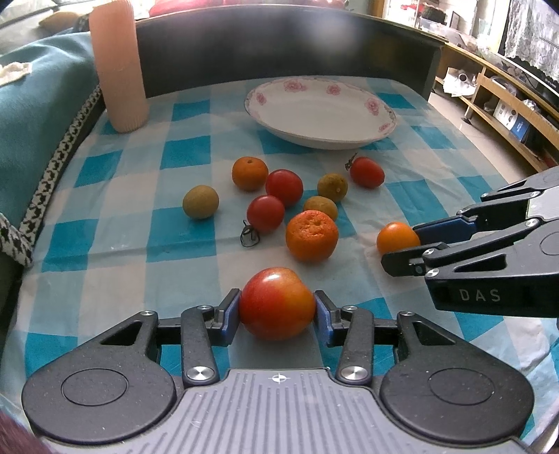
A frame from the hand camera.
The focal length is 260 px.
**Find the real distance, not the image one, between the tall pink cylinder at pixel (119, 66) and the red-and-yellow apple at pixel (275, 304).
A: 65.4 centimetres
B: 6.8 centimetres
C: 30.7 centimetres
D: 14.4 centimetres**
C

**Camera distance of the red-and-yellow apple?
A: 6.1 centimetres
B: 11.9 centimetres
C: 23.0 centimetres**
B

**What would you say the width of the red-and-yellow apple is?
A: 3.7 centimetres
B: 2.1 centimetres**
A

